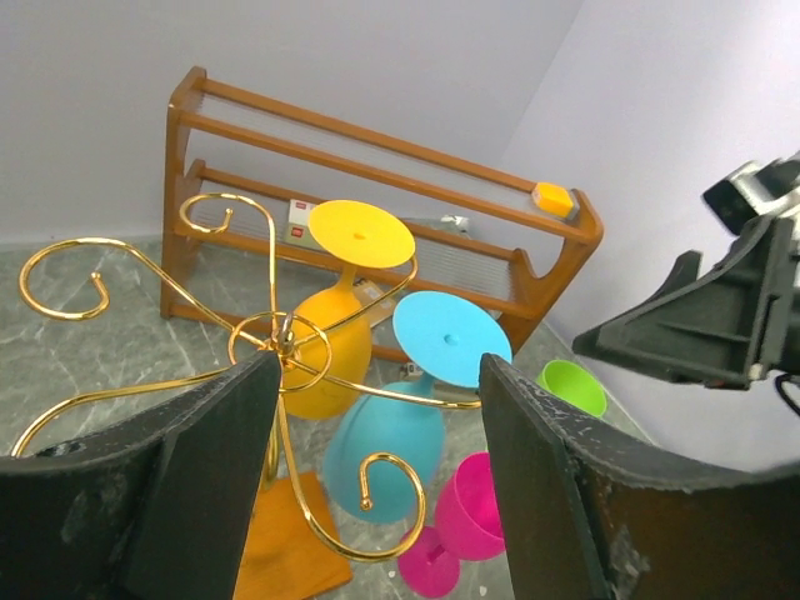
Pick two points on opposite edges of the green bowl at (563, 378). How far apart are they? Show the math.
Real size ≈ 8.3 cm
Edges: (545, 367), (607, 404)
Size in pixels = √((607 − 545)² + (404 − 367)²) = 72 px
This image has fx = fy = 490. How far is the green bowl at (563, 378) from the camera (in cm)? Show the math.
Depth = focal length × real size / size in pixels = 490 × 8.3 / 72 = 56.5 cm
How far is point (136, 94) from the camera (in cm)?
61.2
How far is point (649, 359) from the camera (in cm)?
28.8
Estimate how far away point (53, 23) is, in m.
0.520
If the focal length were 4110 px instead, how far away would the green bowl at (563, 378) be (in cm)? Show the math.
Depth = focal length × real size / size in pixels = 4110 × 8.3 / 72 = 473.8 cm
